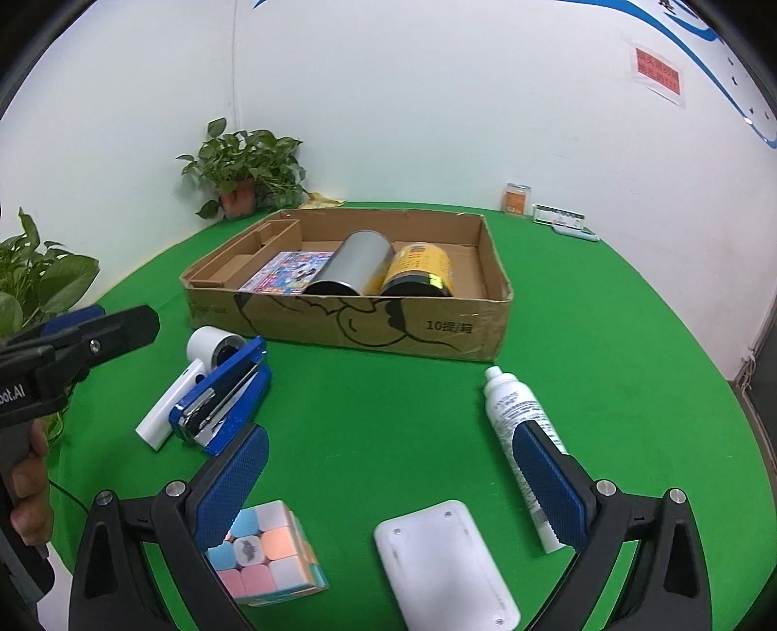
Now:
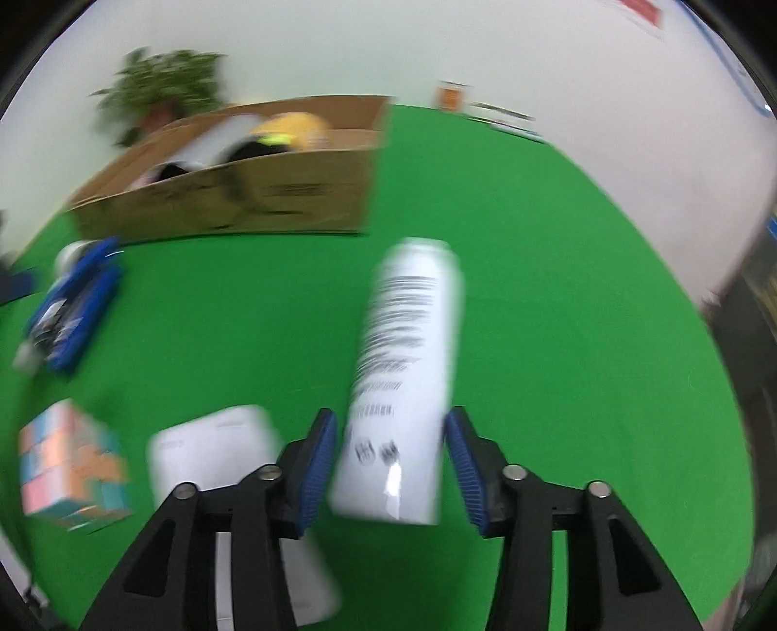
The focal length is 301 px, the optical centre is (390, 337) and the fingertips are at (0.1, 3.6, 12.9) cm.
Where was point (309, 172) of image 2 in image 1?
[464, 315]
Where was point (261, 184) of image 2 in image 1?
[422, 318]
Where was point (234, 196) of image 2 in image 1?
[394, 324]
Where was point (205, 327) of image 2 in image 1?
[383, 435]
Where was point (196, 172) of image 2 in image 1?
[361, 297]
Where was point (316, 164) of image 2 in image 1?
[471, 309]
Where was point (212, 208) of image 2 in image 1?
[370, 329]
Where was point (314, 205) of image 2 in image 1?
[462, 340]
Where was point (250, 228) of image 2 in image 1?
[401, 350]
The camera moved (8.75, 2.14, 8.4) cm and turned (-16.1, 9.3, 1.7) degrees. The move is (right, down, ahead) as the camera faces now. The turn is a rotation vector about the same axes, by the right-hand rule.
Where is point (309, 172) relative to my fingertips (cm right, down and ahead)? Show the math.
Same point in image 1: (464, 315)
Lens distortion: too large to triangulate
Depth ~ 20.2 cm
Right of the camera ~ -6.3 cm
Down from the camera ~ -12.8 cm
From the fingertips = (right, down, depth) - fingertips = (-6.3, -12.8, 20.2) - (0.1, 3.6, 12.9) = (-6.4, -16.4, 7.3) cm
Between the fingers? no
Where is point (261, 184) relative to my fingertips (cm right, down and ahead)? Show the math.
Same point in image 1: (422, 318)
Lens distortion: too large to triangulate
Depth ~ 20.6 cm
Right of the camera ~ -10.5 cm
Down from the camera ~ -12.5 cm
From the fingertips = (right, down, depth) - fingertips = (-10.5, -12.5, 20.6) - (0.1, 3.6, 12.9) = (-10.6, -16.1, 7.7) cm
Between the fingers? no
